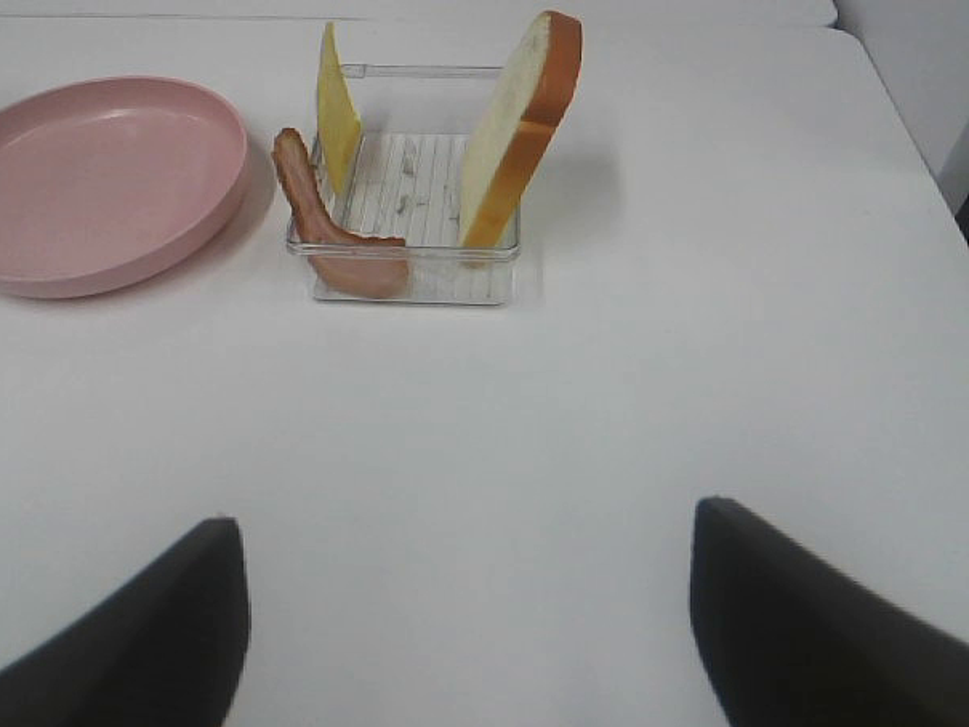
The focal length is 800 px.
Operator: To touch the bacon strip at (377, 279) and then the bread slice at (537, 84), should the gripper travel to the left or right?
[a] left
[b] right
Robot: [b]
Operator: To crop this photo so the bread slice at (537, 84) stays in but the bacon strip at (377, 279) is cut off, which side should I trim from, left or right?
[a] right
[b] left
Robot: [b]
